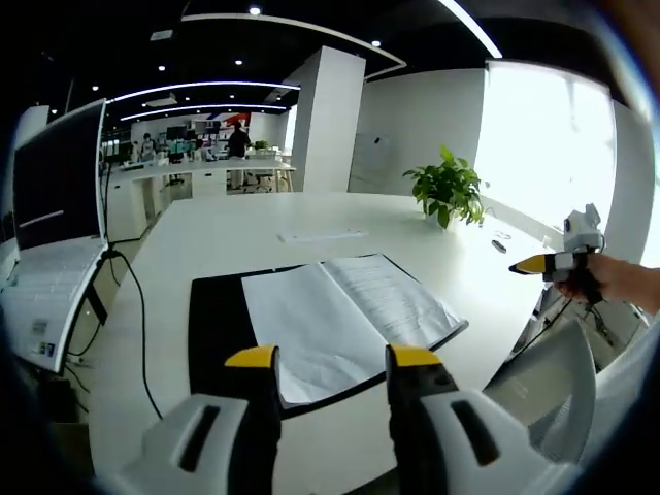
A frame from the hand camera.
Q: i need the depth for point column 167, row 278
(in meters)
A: 0.37
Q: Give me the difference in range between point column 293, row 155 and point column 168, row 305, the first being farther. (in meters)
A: 2.77
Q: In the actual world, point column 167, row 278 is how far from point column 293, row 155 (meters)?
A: 3.09
